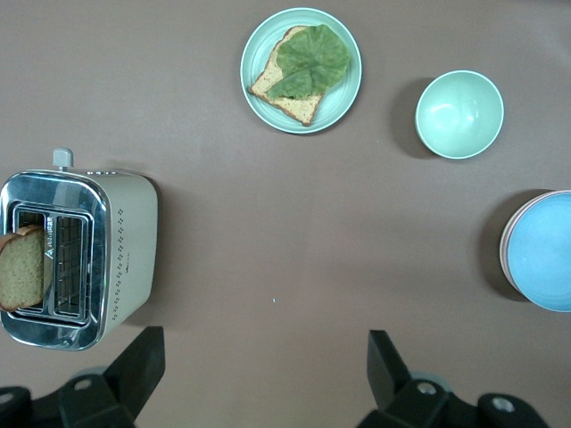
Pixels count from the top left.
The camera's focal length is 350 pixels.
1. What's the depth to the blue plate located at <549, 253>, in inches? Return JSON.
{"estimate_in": 22.9}
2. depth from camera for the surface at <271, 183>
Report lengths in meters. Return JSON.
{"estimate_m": 0.612}
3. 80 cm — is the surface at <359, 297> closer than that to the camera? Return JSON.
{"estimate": true}
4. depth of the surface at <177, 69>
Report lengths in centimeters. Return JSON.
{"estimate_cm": 59.4}
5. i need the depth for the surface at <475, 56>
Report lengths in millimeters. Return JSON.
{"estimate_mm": 570}
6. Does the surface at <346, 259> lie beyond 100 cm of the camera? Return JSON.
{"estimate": false}
